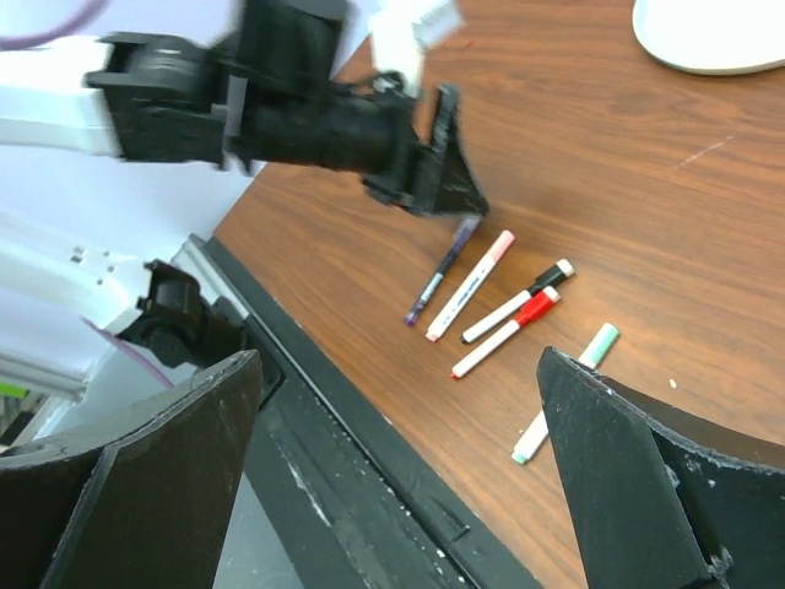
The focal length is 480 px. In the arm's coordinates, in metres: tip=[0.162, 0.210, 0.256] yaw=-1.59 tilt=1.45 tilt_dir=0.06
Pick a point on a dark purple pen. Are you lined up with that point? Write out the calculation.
Dark purple pen: at (410, 319)
Going straight down, the gripper lands at: (594, 489)
Offset right in the image ≈ -0.137 m
Offset up in the image ≈ 0.168 m
Image right, in the arm's axes = (cos(yaw), sin(yaw)) = (cos(-1.59), sin(-1.59)) = (-0.019, -1.000)
Image up, in the arm's axes = (-sin(yaw), cos(yaw)) = (1.000, -0.019)
Move = offset right × image right + offset up × image up = -0.137 × (-0.019, -1.000) + 0.168 × (1.000, -0.019) = (0.171, 0.134) m
New position = tip + move = (0.162, 0.210) + (0.171, 0.134) = (0.333, 0.344) m
Distance to move = √(0.171² + 0.134²) = 0.217 m
Lined up (within 0.02 m)? 0.217 ≥ 0.02, so no
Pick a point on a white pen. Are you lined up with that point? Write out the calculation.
White pen: at (478, 275)
Going straight down, the gripper lands at: (594, 489)
Offset right in the image ≈ -0.062 m
Offset up in the image ≈ 0.191 m
Image right, in the arm's axes = (cos(yaw), sin(yaw)) = (cos(-1.59), sin(-1.59)) = (-0.019, -1.000)
Image up, in the arm's axes = (-sin(yaw), cos(yaw)) = (1.000, -0.019)
Move = offset right × image right + offset up × image up = -0.062 × (-0.019, -1.000) + 0.191 × (1.000, -0.019) = (0.192, 0.058) m
New position = tip + move = (0.162, 0.210) + (0.192, 0.058) = (0.354, 0.268) m
Distance to move = √(0.192² + 0.058²) = 0.201 m
Lined up (within 0.02 m)? 0.201 ≥ 0.02, so no
